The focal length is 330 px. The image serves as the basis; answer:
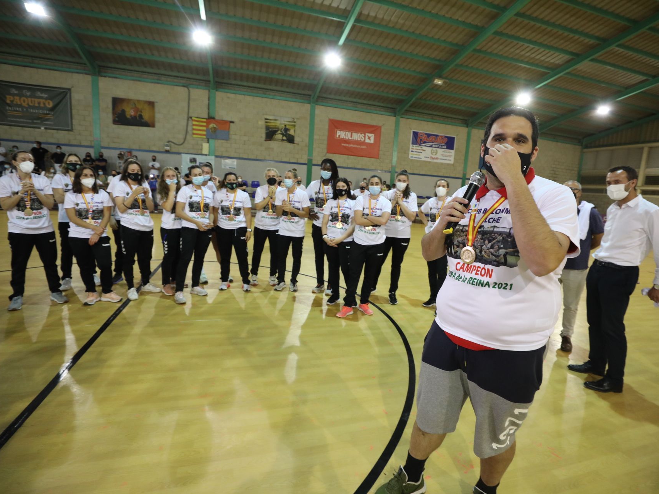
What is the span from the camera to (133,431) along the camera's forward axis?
2.13 m

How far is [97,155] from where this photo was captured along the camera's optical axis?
13.9 meters

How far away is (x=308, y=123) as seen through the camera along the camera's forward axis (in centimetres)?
1572

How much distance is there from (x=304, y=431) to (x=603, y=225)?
3.49 m

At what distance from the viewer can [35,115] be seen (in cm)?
1336

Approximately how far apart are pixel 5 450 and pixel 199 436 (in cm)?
104

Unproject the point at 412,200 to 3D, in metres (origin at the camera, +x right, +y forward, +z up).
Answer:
(1.23, 4.73, 0.68)

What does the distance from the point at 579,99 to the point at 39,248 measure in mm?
20100

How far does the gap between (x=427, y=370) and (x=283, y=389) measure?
1568mm

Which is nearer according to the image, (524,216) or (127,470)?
(524,216)

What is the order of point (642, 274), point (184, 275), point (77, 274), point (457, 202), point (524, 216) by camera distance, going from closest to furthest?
1. point (524, 216)
2. point (457, 202)
3. point (184, 275)
4. point (77, 274)
5. point (642, 274)

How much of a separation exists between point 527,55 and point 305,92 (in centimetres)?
928

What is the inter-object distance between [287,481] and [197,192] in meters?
3.69

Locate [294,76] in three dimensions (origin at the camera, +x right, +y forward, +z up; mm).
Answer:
(-1488, 14125, 7348)

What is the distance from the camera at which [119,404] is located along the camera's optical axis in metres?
2.39

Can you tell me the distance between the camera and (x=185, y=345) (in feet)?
10.7

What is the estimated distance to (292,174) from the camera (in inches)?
192

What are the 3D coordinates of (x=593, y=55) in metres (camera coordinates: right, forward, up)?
(9.66, 11.41, 6.98)

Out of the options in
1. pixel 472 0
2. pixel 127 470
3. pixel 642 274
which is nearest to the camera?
pixel 127 470

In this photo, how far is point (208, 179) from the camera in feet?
14.5

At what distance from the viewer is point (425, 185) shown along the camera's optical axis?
1769cm

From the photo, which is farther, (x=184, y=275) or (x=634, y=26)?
(x=634, y=26)

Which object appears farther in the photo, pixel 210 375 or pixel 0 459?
pixel 210 375
